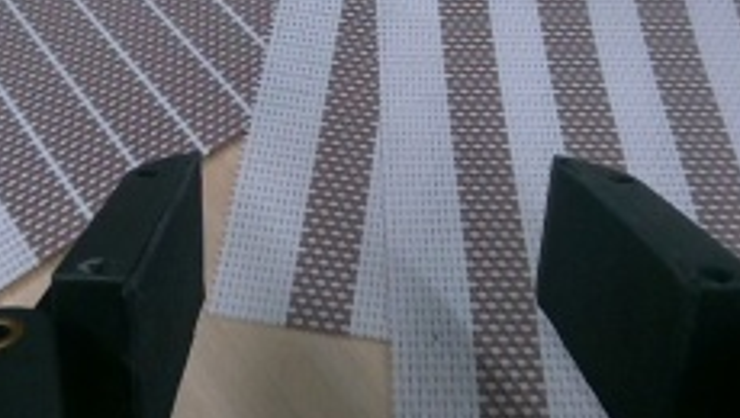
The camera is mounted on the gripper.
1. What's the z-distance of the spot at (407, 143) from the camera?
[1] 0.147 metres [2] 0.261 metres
1
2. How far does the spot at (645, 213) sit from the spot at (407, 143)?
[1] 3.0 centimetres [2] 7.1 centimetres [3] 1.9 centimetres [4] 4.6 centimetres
2
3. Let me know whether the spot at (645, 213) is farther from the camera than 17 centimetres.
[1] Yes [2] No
2
